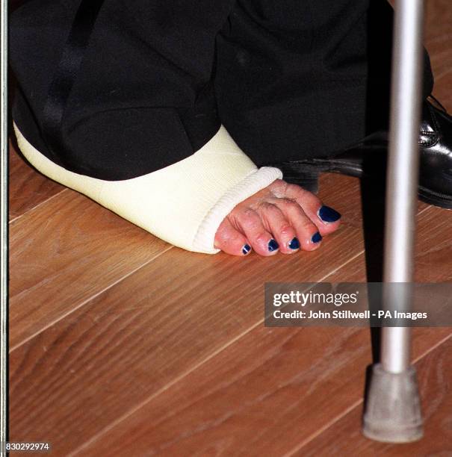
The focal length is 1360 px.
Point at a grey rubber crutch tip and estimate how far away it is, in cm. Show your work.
Pixel: (393, 407)
Edges: (391, 372), (394, 442)
Apparent size = √((394 - 391)² + (442 - 372)²) = 70 px
True size ≈ 4.7 cm
Distance from the camera = focal length · true size / apparent size = 1360 · 4.7 / 70 = 91.3 cm
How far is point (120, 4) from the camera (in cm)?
110.7
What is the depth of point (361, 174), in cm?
122.9
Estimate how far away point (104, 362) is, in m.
1.018
